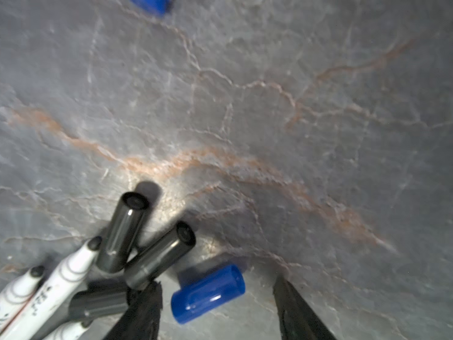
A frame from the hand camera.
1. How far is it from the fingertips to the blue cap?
0.5 centimeters
